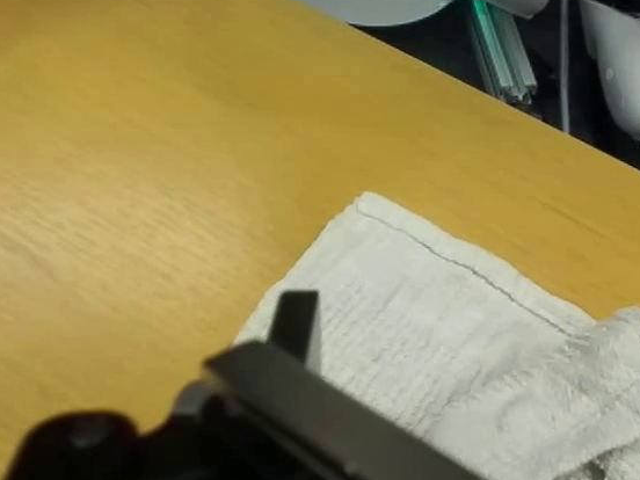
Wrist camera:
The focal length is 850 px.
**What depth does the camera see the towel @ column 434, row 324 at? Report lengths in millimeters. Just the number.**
359

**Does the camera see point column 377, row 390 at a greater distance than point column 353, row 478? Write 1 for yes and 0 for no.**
1

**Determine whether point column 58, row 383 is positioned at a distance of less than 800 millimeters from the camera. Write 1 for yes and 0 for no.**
1

